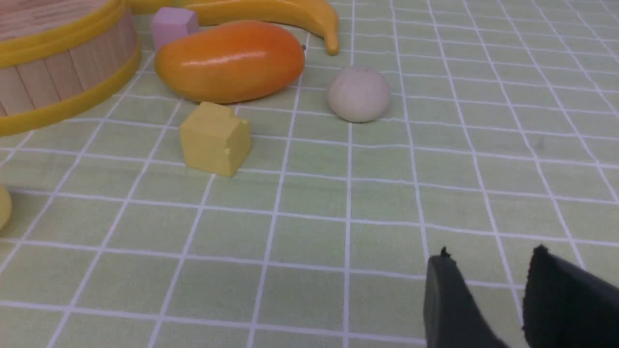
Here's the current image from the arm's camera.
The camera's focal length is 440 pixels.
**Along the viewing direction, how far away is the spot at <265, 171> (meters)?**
about 0.315 m

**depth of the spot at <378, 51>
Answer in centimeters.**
about 45.9 cm

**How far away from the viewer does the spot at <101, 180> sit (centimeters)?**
about 30.0 cm

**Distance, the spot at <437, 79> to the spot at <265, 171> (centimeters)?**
about 20.7 cm

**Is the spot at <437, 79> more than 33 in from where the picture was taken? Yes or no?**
no

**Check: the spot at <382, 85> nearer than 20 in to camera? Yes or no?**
yes

